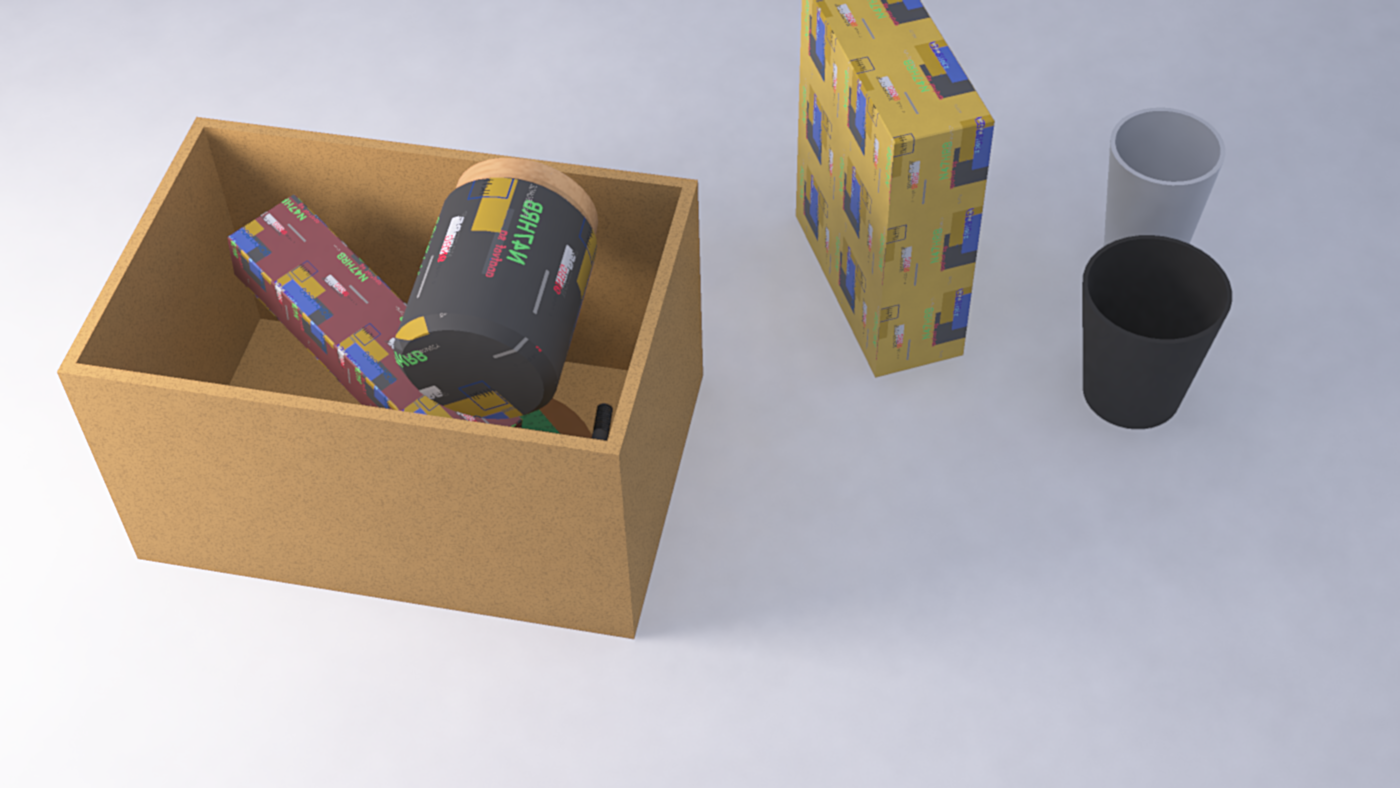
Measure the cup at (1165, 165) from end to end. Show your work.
Real span: about 8.3 cm
Edge pixels: (1161, 235), (1169, 108)
Span in the image = sqrt((1169 - 1161)^2 + (235 - 108)^2) = 127 px
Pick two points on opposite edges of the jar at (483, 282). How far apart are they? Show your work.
Real span: about 8.6 cm
Edge pixels: (422, 262), (578, 314)
Span in the image = sqrt((578 - 422)^2 + (314 - 262)^2) = 164 px
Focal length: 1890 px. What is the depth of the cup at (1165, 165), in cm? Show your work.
Depth = focal length * real span / span in the image = 1890 * 8.3 / 127 = 123.5 cm
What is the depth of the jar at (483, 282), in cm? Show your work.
Depth = focal length * real span / span in the image = 1890 * 8.6 / 164 = 99.1 cm
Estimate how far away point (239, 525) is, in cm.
105.9
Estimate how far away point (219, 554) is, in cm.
108.7
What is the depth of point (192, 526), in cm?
107.0
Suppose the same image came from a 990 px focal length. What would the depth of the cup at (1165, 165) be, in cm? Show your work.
Depth = focal length * real span / span in the image = 990 * 8.3 / 127 = 64.7 cm
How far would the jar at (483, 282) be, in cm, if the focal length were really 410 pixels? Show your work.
Depth = focal length * real span / span in the image = 410 * 8.6 / 164 = 21.5 cm
